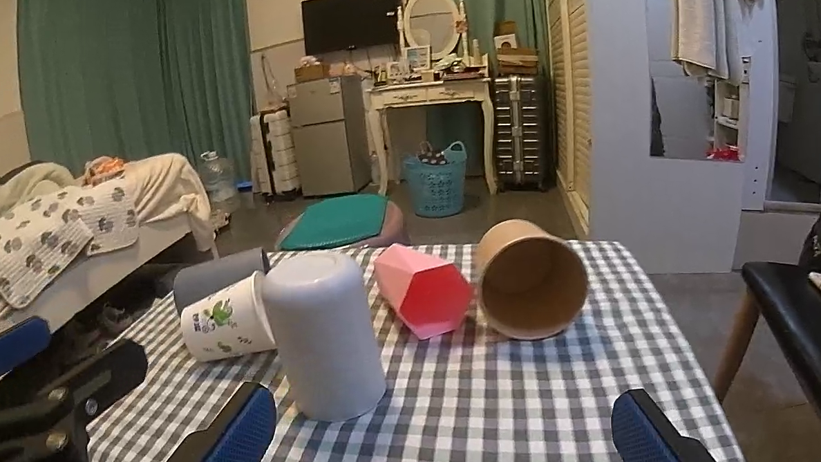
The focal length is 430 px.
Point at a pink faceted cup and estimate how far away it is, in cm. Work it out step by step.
Position in the image: (422, 298)
Opposite edges: (393, 311), (452, 263)
Span in the image = √((452 - 393)² + (311 - 263)²) = 76 px
True span ≈ 6.0 cm
Distance = focal length · true span / span in the image = 430 · 6.0 / 76 = 33.9 cm
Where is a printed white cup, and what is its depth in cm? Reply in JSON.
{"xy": [225, 319], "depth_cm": 31.4}
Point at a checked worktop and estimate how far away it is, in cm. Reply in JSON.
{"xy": [481, 447], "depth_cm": 23.9}
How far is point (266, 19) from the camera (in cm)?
266.1
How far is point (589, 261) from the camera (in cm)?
45.2
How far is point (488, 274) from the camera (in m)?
0.386
